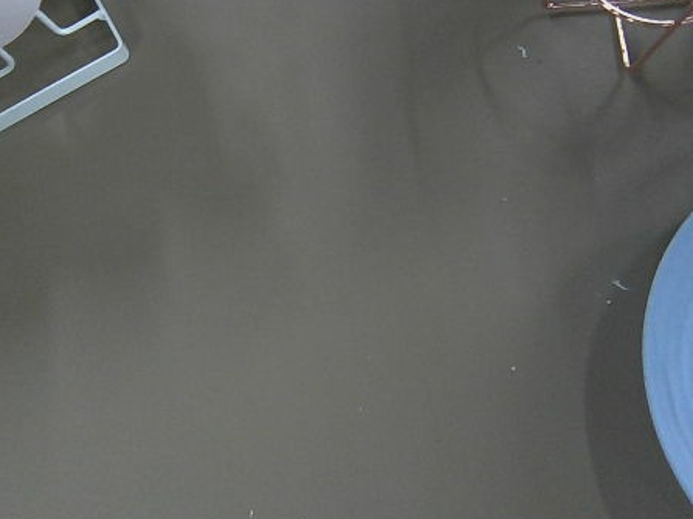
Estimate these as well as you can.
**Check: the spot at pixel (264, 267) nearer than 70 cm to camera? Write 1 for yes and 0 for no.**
1

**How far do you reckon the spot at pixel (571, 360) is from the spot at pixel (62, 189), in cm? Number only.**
29.0

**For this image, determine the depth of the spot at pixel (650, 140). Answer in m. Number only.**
0.399

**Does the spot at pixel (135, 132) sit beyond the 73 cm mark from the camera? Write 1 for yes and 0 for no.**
0

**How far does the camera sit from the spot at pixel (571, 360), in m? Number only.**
0.380

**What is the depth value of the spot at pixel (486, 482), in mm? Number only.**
370

